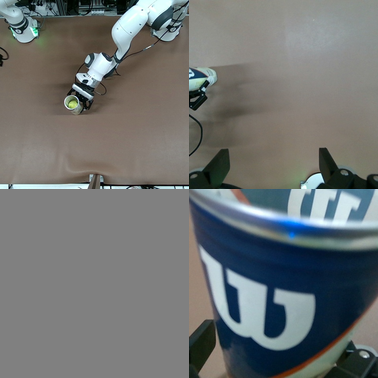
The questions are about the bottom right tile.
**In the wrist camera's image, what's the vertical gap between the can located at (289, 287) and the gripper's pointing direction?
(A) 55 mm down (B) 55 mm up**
(B)

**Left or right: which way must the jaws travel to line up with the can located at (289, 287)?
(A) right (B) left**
(A)

